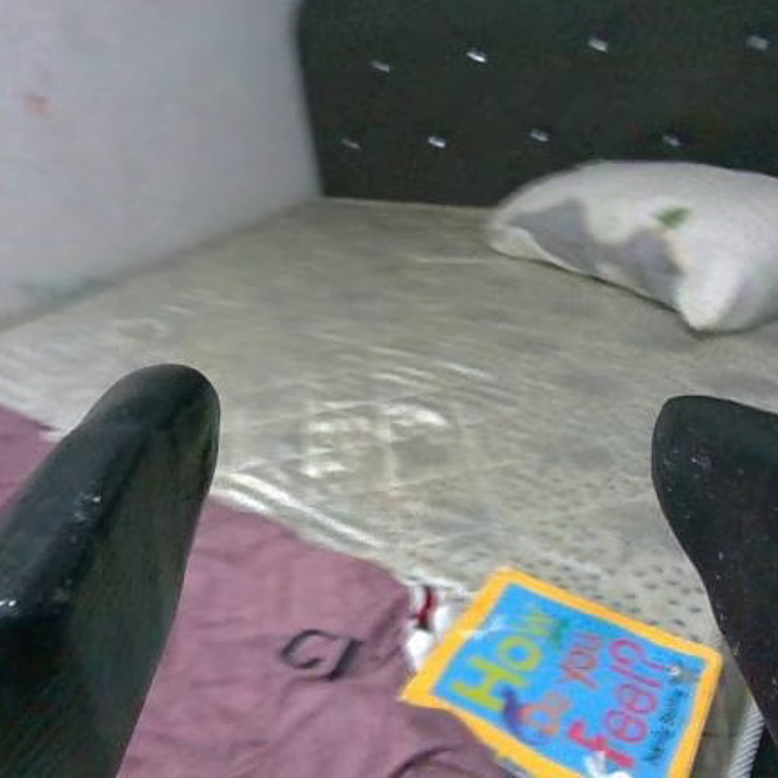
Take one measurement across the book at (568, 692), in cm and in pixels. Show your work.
Actual span ≈ 18.1 cm
Edge pixels: (438, 641), (698, 744)
Span in the image = √((698 − 438)² + (744 − 641)²) = 280 px
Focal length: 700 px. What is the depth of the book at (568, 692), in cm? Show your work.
Depth = focal length × actual span ÷ span in the image = 700 × 18.1 ÷ 280 = 45.3 cm
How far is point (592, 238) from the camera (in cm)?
114.1
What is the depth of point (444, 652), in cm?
51.0
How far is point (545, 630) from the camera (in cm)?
52.8
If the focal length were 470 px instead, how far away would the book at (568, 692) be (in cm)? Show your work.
Depth = focal length × actual span ÷ span in the image = 470 × 18.1 ÷ 280 = 30.4 cm
